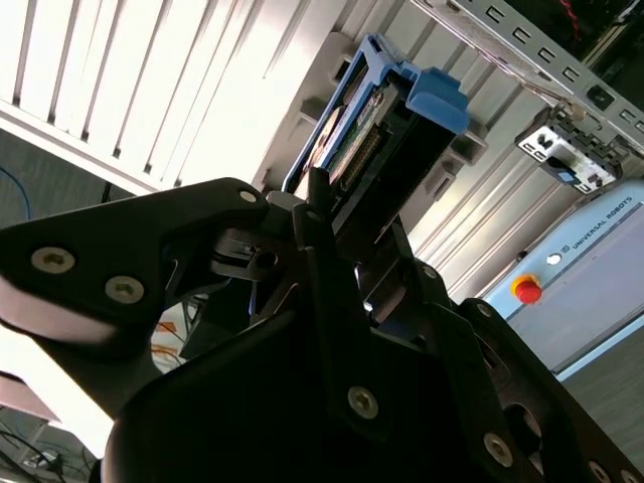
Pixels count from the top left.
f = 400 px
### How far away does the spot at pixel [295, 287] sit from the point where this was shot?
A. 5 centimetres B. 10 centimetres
B.

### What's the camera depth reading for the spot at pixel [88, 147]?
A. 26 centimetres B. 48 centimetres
B.

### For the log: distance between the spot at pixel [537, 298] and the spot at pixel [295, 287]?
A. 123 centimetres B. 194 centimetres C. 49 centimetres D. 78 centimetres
C.

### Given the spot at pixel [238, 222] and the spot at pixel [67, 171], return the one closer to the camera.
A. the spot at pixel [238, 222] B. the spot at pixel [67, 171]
A.

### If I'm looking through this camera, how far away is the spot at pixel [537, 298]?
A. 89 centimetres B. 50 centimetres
B.

